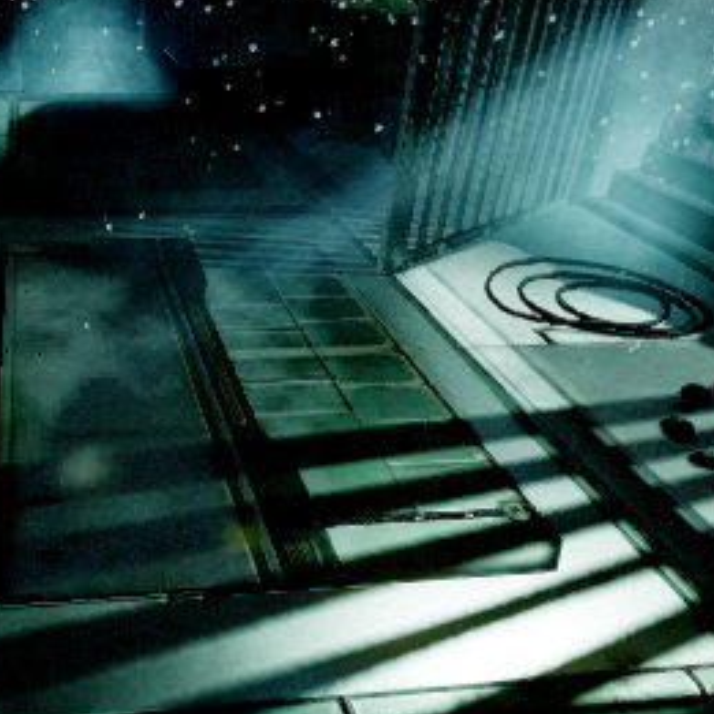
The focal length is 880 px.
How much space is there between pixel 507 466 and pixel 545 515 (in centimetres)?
26

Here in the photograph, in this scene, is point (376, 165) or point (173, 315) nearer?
point (173, 315)

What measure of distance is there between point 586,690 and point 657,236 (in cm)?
350

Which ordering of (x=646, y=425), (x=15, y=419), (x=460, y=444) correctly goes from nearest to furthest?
(x=15, y=419) < (x=460, y=444) < (x=646, y=425)

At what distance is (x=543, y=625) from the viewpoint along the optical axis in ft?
7.01

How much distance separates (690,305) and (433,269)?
3.64ft

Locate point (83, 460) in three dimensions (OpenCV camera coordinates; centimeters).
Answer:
(-81, 30, 248)

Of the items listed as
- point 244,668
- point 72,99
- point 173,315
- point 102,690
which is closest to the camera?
point 102,690

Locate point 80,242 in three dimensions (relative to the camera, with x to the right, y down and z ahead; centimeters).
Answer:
(-135, -56, 423)

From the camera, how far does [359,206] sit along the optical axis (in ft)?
17.3

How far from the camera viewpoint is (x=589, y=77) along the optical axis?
5.12 m

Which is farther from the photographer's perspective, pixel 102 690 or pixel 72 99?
pixel 72 99

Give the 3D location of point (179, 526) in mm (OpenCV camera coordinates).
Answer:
(-472, 450, 2256)

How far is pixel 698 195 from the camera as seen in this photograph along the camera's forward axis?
17.2ft

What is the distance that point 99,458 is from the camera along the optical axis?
250cm

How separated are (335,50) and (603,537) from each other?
16.9 ft

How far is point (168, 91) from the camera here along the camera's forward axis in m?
8.62

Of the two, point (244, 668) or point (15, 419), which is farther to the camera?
point (15, 419)

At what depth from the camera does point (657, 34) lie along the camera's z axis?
5.39 metres

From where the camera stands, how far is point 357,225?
4.93 metres

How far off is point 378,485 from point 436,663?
73 centimetres

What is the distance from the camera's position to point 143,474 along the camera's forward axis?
2459mm

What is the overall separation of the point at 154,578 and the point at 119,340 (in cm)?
142
